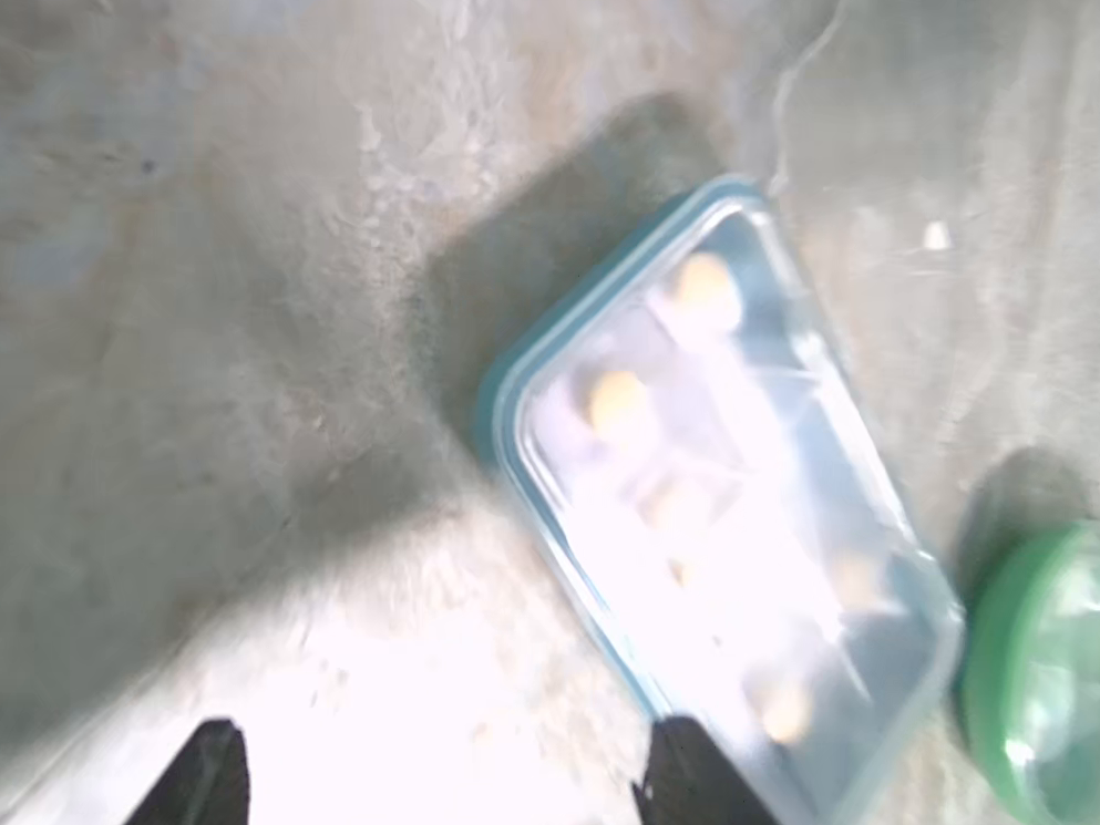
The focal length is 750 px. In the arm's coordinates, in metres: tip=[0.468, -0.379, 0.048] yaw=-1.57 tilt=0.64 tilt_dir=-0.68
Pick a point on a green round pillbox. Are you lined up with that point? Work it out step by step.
Green round pillbox: pixel (1067, 667)
Spot straight below the gripper: (364, 639)
Offset right in the image: about 0.184 m
Offset up in the image: about -0.032 m
Image right, in the arm's axes = (cos(yaw), sin(yaw)) = (cos(-1.57), sin(-1.57)) = (0.001, -1.000)
Image up, in the arm's axes = (-sin(yaw), cos(yaw)) = (1.000, 0.001)
Move = offset right * image right + offset up * image up = 0.184 * (0.001, -1.000) + (-0.032) * (1.000, 0.001) = (-0.032, -0.184) m
Target = tip + move = (0.468, -0.379) + (-0.032, -0.184) = (0.436, -0.563) m
Length of the move = sqrt((-0.032)^2 + (-0.184)^2) = 0.187 m
Lined up (within 0.02 m)? 0.187 >= 0.02, so no
